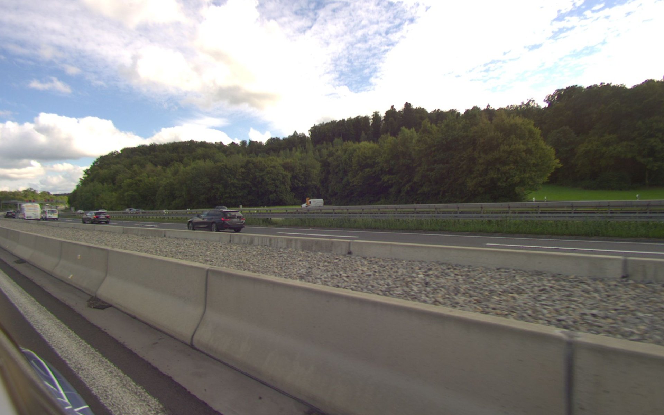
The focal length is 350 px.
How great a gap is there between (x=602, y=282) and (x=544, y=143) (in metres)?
42.3

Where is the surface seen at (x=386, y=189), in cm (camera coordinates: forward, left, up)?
(6264, -1083, 298)

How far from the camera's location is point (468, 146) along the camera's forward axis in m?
42.8

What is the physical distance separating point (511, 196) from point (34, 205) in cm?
6049

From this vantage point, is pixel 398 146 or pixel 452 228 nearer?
pixel 452 228

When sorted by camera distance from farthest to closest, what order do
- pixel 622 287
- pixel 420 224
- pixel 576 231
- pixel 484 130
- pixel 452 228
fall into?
pixel 484 130, pixel 420 224, pixel 452 228, pixel 576 231, pixel 622 287

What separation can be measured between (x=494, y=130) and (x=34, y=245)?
40797 mm

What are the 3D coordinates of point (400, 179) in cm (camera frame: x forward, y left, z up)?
(5259, -1131, 399)

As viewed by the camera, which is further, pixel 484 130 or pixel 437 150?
pixel 437 150

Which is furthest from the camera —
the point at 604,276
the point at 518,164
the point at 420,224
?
the point at 518,164

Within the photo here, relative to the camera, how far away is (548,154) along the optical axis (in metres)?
37.2

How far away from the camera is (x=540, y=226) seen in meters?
16.4

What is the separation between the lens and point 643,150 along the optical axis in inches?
3122

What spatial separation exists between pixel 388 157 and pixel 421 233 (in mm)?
36489

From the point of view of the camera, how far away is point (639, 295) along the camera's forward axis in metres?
2.90

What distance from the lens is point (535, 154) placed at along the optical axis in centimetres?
3938

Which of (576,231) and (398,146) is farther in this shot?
(398,146)

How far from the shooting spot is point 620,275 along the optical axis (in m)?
3.46

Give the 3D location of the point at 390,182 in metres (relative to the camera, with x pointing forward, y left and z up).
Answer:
(52.63, -9.65, 3.50)

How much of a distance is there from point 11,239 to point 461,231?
2075 centimetres

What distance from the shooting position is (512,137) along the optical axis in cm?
3724

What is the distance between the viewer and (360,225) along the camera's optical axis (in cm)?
2289

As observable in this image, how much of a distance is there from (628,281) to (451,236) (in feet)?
47.7
